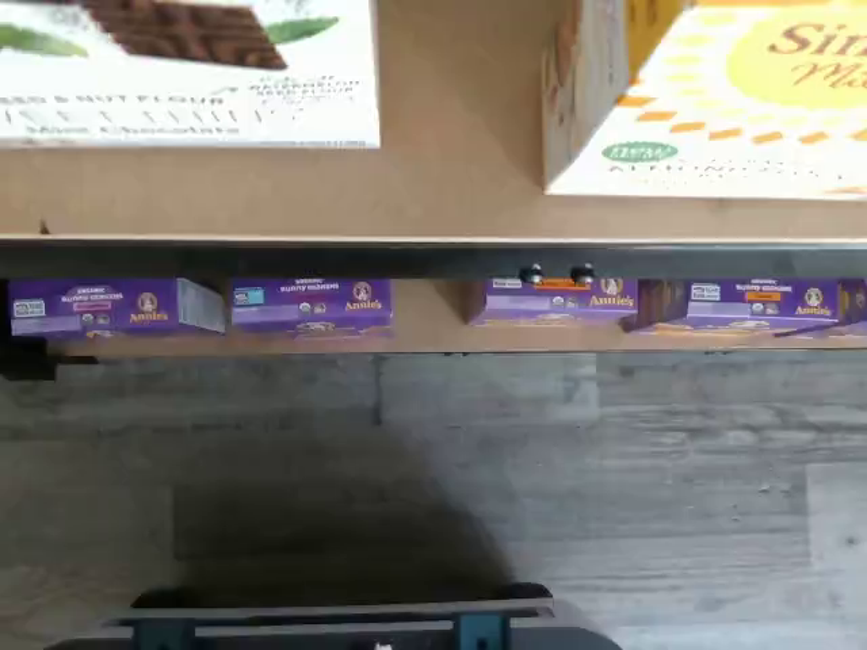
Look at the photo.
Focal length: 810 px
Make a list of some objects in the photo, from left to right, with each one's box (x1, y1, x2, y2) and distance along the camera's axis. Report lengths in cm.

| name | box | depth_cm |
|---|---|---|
| white chocolate box | [0, 0, 379, 148] | 19.3 |
| purple box | [9, 279, 225, 339] | 69.9 |
| purple box | [232, 279, 393, 339] | 71.2 |
| purple box | [470, 279, 638, 325] | 71.9 |
| yellow and white box | [543, 0, 867, 199] | 17.4 |
| purple box | [627, 279, 845, 336] | 73.7 |

